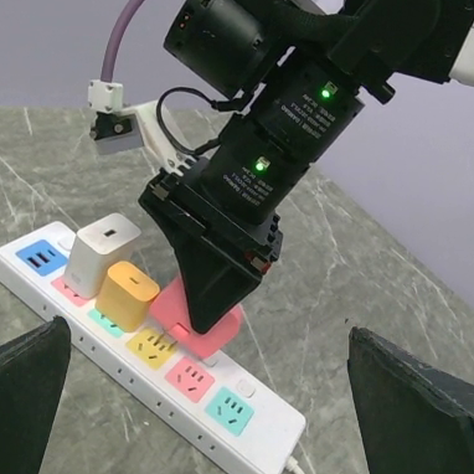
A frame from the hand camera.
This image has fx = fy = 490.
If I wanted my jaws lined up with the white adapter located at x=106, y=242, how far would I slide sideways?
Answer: 9 cm to the left
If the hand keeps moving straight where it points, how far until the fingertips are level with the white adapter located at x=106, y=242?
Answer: 19 cm
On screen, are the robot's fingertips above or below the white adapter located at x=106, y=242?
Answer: below
